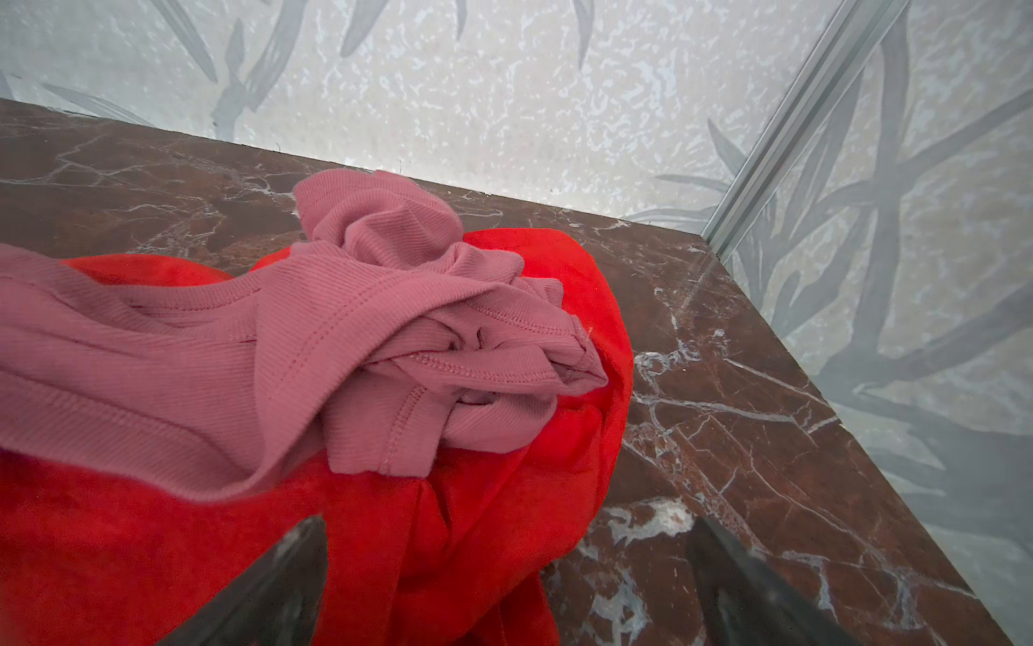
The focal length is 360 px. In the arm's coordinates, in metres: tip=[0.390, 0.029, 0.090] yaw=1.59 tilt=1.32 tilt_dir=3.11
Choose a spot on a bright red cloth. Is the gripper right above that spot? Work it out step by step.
Bright red cloth: at (503, 503)
Spot straight below the gripper: (472, 591)
Error right in the picture ≈ 0.013 m
Error up in the picture ≈ 0.032 m
Picture right, in the arm's axes = (cos(yaw), sin(yaw)) = (cos(1.59), sin(1.59)) = (-0.019, 1.000)
Picture up, in the arm's axes = (-sin(yaw), cos(yaw)) = (-1.000, -0.019)
Move = error right × picture right + error up × picture up = 0.013 × (-0.019, 1.000) + 0.032 × (-1.000, -0.019) = (-0.032, 0.012) m
Target = tip + move = (0.390, 0.029) + (-0.032, 0.012) = (0.358, 0.041) m
Distance to move = √((-0.032)² + 0.012²) = 0.034 m
Lined up (within 0.02 m)? 0.034 ≥ 0.02, so no
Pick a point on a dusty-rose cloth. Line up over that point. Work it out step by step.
Dusty-rose cloth: at (279, 346)
Spot straight below the gripper: (472, 591)
Error right in the picture ≈ -0.075 m
Error up in the picture ≈ 0.050 m
Picture right, in the arm's axes = (cos(yaw), sin(yaw)) = (cos(1.59), sin(1.59)) = (-0.019, 1.000)
Picture up, in the arm's axes = (-sin(yaw), cos(yaw)) = (-1.000, -0.019)
Move = error right × picture right + error up × picture up = -0.075 × (-0.019, 1.000) + 0.050 × (-1.000, -0.019) = (-0.049, -0.076) m
Target = tip + move = (0.390, 0.029) + (-0.049, -0.076) = (0.341, -0.047) m
Distance to move = √((-0.049)² + (-0.076)²) = 0.090 m
Lined up already (within 0.02 m)? 0.090 ≥ 0.02, so no
